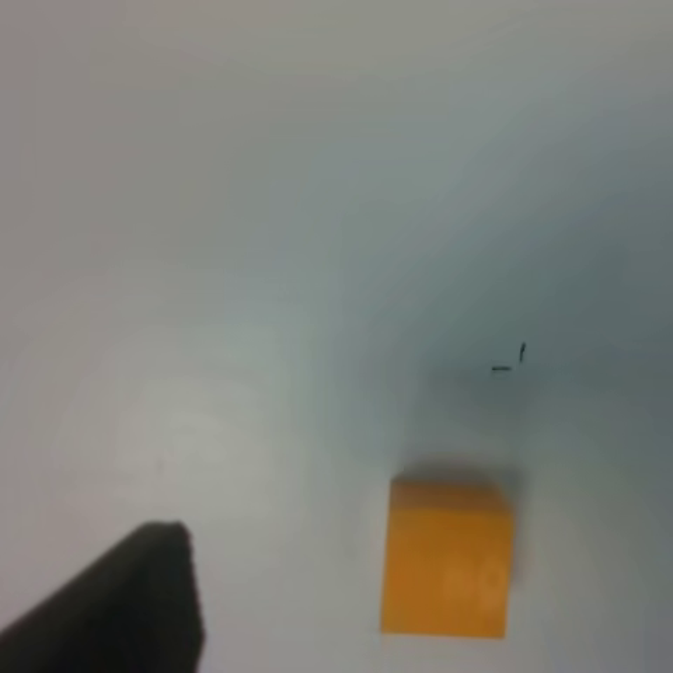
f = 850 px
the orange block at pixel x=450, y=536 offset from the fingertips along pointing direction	5.2 inches.
